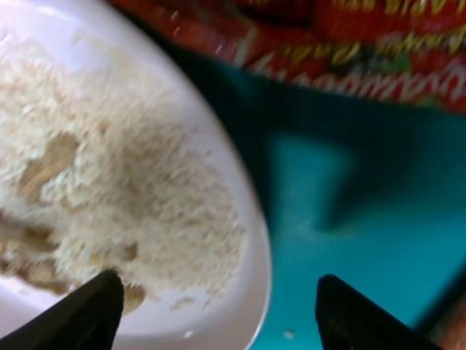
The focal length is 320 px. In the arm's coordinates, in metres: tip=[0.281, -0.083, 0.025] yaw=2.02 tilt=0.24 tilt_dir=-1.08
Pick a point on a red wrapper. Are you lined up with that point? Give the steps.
Red wrapper: pixel (434, 53)
Spot straight below the gripper: (233, 238)
Gap right in the image ≈ 0.042 m
Gap up in the image ≈ 0.067 m
Image right, in the arm's axes = (cos(yaw), sin(yaw)) = (cos(2.02), sin(2.02)) = (-0.434, 0.901)
Image up, in the arm's axes = (-sin(yaw), cos(yaw)) = (-0.901, -0.434)
Move = gap right × image right + gap up × image up = 0.042 × (-0.434, 0.901) + 0.067 × (-0.901, -0.434) = (-0.079, 0.009) m
New position = tip + move = (0.281, -0.083) + (-0.079, 0.009) = (0.202, -0.074) m
Distance to move = √((-0.079)² + 0.009²) = 0.080 m
Lined up (within 0.02 m)? 0.080 ≥ 0.02, so no
